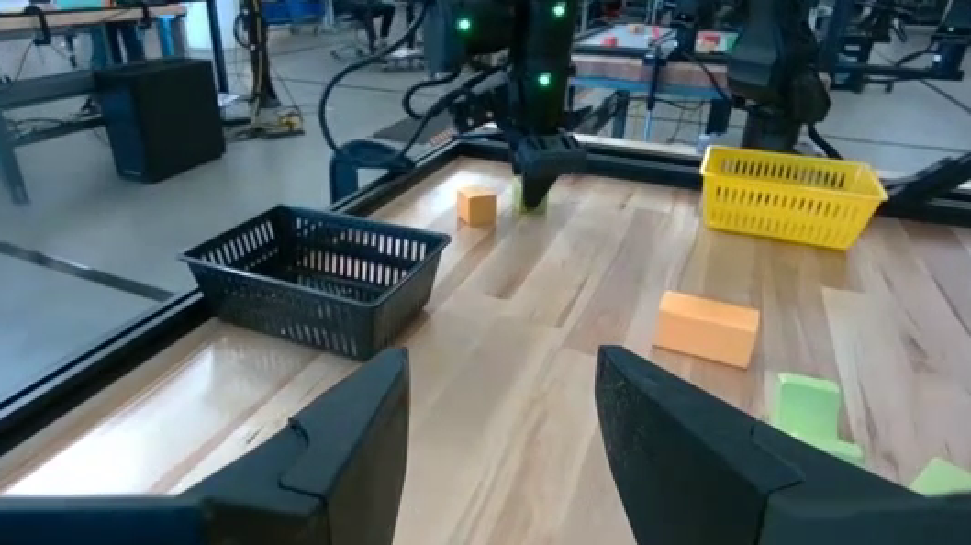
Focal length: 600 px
(1) Would a 12 cm forward shift leave the gripper's fingertips beyond the orange block at (707,329)?
(a) Yes
(b) No
Solution: b
(2) Which way must the green block at (944,479) move to reach the orange block at (707,329), left or right?
(a) left
(b) right
Solution: a
(3) hey, is the small yellow-green cuboid block at (806,411) to the right of the gripper right now?
(a) No
(b) Yes
Solution: b
(4) Which vertical direction in the image leads the gripper toward the small yellow-green cuboid block at (806,411)?
(a) up
(b) down
Solution: b
(5) Down or up — which way should the gripper shift in the frame to approach the green block at (944,479)?
(a) up
(b) down
Solution: b
(6) Image-space vertical direction needed to move the small yellow-green cuboid block at (806,411) onto the orange block at (707,329): up or down?
(a) down
(b) up
Solution: b
